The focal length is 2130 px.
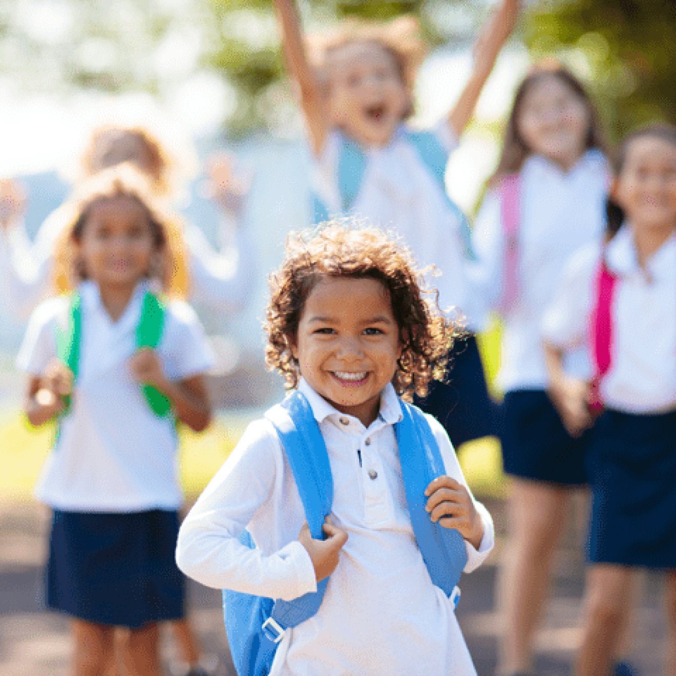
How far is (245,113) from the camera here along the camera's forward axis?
890 inches

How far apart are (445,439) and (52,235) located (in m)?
3.04

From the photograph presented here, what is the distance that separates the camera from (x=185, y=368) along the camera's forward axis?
6.12m

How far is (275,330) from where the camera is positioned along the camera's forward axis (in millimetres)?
4100

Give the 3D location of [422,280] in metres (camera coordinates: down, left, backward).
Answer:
(-0.11, -0.17, -4.23)

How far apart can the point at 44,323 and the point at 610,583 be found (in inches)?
73.3

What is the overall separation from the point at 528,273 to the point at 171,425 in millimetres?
1781

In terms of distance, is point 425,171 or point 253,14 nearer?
point 425,171

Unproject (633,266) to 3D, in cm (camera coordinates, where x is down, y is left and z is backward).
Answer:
(-22, -91, -654)

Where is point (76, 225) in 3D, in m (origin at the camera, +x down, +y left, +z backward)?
(-0.33, 0.77, -6.23)

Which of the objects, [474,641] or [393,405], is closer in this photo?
[393,405]

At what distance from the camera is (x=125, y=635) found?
616cm

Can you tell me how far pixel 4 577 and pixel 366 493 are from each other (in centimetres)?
763

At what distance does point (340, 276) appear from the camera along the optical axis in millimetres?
3863

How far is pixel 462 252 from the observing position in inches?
248

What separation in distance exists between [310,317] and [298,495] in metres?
0.33

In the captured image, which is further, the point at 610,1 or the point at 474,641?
the point at 610,1

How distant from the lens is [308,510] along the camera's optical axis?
11.8 feet

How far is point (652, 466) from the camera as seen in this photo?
21.0 ft

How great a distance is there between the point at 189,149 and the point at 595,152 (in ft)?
4.89

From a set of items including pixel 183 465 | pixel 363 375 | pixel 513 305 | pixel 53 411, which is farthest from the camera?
pixel 183 465

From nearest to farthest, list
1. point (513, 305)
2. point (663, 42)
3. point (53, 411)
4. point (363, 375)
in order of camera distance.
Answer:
point (363, 375) → point (53, 411) → point (513, 305) → point (663, 42)

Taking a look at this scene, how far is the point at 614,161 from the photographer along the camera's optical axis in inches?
283
